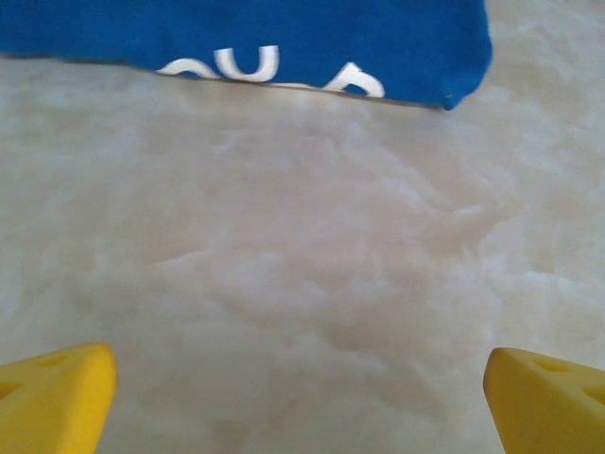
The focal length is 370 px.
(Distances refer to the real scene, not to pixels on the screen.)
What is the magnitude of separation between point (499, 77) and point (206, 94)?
0.557 feet

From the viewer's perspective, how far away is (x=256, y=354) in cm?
13.5

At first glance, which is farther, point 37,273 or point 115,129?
point 115,129

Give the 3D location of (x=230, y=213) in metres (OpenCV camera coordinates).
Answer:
(-0.029, -0.007, 0.162)

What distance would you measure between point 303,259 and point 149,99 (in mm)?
117

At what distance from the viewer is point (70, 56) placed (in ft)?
0.603

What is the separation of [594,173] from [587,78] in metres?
0.076

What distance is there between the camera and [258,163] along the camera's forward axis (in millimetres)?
176

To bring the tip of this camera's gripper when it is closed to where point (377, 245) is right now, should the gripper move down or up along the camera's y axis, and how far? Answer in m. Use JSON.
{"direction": "up", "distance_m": 0.028}

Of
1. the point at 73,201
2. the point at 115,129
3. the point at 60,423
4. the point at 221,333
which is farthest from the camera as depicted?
the point at 115,129

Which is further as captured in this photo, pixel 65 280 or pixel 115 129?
pixel 115 129

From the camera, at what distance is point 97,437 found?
89 mm

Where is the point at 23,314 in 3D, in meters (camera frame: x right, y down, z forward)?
(-0.101, 0.031, 0.136)

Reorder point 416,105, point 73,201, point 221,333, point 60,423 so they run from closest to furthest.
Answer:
point 60,423, point 221,333, point 73,201, point 416,105

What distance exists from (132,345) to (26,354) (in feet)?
0.119

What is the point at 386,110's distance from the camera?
0.649ft

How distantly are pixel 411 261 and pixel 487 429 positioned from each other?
0.066 m

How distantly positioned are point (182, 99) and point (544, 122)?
0.196 meters

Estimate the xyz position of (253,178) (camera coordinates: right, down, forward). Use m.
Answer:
(-0.020, -0.024, 0.172)

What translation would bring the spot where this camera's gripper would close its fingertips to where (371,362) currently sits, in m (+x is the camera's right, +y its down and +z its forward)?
(0.027, 0.014, 0.043)

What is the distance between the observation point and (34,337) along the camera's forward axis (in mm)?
133

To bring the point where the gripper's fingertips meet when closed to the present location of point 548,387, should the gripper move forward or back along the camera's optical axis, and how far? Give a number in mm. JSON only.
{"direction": "back", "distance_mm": 22}

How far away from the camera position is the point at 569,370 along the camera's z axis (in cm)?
7.7

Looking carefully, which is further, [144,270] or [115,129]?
[115,129]

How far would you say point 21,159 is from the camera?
168mm

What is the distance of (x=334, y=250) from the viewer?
0.157m

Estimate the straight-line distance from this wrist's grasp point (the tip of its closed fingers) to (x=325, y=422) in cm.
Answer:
4.6
